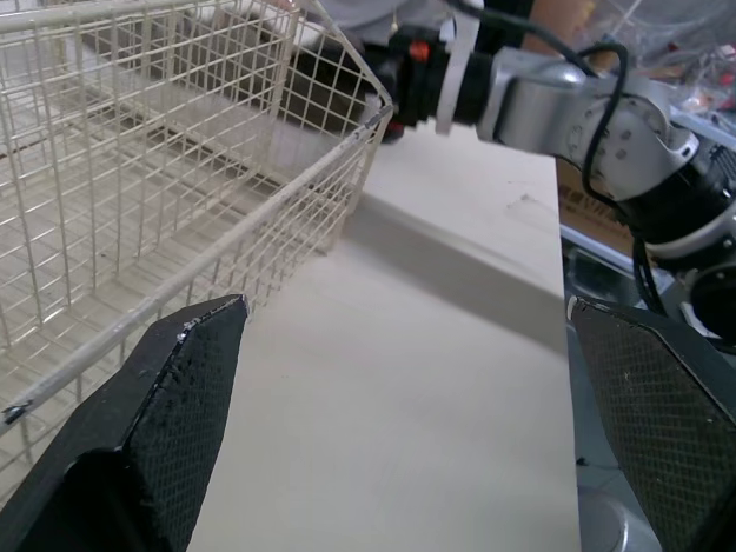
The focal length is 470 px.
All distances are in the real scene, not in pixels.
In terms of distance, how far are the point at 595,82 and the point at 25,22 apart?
283 millimetres

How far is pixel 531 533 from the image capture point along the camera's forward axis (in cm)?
21.8

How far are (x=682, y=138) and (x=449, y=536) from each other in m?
0.259

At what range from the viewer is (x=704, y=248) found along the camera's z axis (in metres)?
0.290

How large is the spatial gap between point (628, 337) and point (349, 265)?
0.244 m

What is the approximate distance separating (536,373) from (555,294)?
0.315 ft

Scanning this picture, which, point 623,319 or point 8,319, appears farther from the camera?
point 8,319

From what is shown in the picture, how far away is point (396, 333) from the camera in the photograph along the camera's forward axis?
0.283 meters

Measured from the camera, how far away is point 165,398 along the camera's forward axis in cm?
6.4

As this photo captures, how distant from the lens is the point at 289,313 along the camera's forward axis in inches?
10.50

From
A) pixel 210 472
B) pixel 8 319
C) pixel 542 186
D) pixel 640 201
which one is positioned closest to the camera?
pixel 210 472

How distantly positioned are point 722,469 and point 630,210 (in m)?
0.280

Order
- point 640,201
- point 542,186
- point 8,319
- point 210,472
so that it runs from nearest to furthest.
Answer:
1. point 210,472
2. point 8,319
3. point 640,201
4. point 542,186

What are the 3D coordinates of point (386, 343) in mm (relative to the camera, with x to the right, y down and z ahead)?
(11, 39, 275)

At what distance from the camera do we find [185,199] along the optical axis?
30.3 centimetres

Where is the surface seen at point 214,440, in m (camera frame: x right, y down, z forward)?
(-0.027, 0.029, 0.081)

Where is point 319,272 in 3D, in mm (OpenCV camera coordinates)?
(-31, -3, 299)

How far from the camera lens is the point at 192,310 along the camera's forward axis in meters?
0.083

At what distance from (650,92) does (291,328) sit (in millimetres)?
246

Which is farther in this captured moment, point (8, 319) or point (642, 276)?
point (642, 276)

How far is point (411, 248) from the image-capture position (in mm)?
351

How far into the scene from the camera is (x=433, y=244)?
1.196ft

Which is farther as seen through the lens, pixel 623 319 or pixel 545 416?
pixel 545 416
